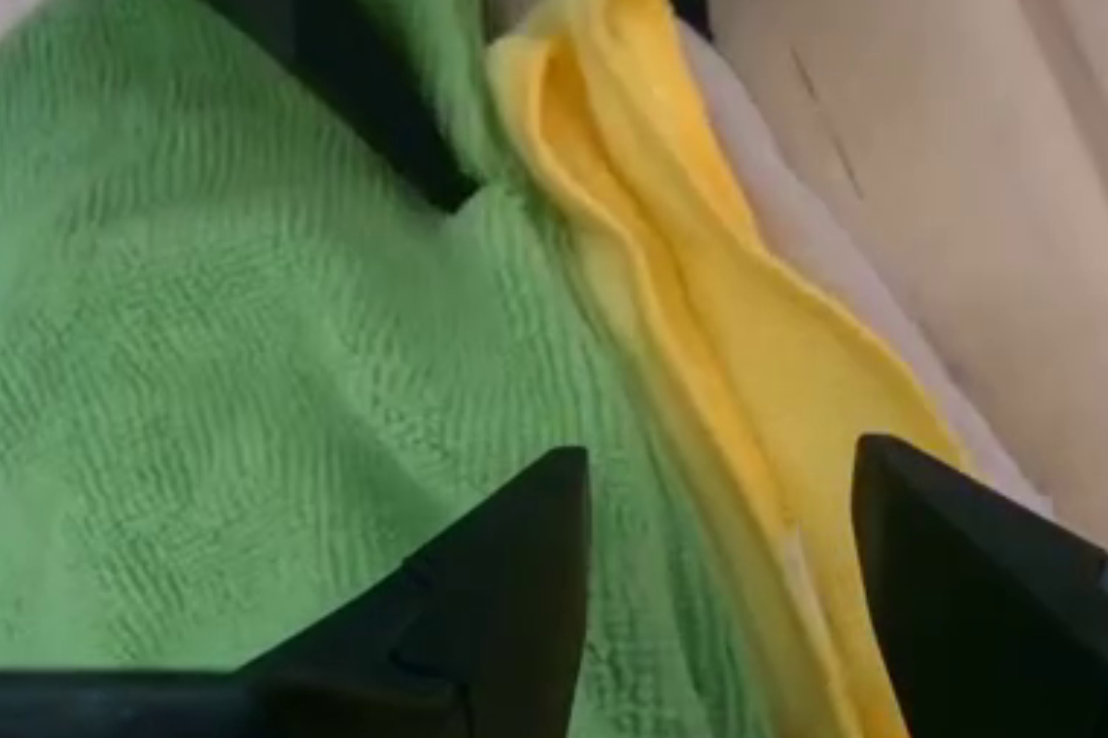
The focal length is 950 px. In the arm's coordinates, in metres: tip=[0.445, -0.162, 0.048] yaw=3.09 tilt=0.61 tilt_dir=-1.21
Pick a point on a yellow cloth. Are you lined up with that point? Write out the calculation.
Yellow cloth: pixel (771, 377)
Where the gripper would land, going straight down: (765, 500)
Gap right in the image ≈ 0.001 m
Gap up in the image ≈ 0.017 m
Image right, in the arm's axes = (cos(yaw), sin(yaw)) = (cos(3.09), sin(3.09)) = (-0.999, 0.052)
Image up, in the arm's axes = (-sin(yaw), cos(yaw)) = (-0.052, -0.999)
Move = gap right × image right + gap up × image up = 0.001 × (-0.999, 0.052) + 0.017 × (-0.052, -0.999) = (-0.002, -0.017) m
Target = tip + move = (0.445, -0.162) + (-0.002, -0.017) = (0.443, -0.179) m
Distance to move = √((-0.002)² + (-0.017)²) = 0.017 m
Lined up (within 0.02 m)? 0.017 < 0.02, so yes
